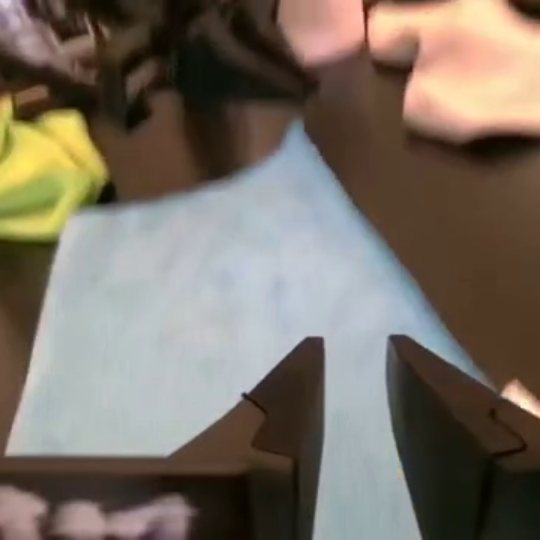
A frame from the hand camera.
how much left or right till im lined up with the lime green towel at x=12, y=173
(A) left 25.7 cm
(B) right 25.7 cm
(A)
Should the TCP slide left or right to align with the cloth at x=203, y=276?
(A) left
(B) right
(A)
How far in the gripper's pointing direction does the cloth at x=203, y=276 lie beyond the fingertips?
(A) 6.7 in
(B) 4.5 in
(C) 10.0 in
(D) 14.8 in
(A)
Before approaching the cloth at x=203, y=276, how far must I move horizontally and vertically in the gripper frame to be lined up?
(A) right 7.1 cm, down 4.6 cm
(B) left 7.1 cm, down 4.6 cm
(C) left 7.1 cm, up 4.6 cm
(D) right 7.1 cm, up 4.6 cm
(B)
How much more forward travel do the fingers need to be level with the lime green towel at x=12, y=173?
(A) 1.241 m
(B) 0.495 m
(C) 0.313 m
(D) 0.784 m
(C)
